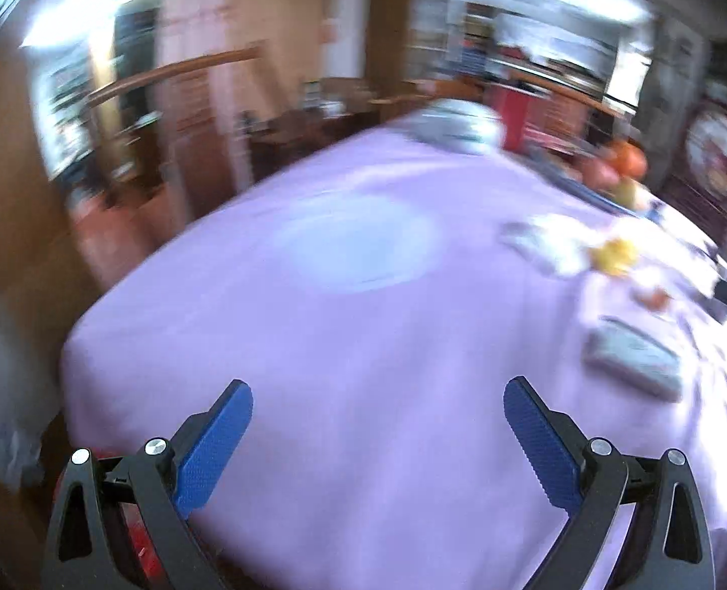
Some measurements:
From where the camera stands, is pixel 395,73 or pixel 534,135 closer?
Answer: Pixel 534,135
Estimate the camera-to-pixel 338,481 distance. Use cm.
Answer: 14.7 centimetres
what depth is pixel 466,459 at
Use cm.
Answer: 15.6 centimetres
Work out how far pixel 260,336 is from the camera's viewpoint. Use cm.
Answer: 21.0 centimetres
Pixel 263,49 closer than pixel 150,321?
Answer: Nope
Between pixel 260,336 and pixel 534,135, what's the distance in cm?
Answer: 64.9 centimetres
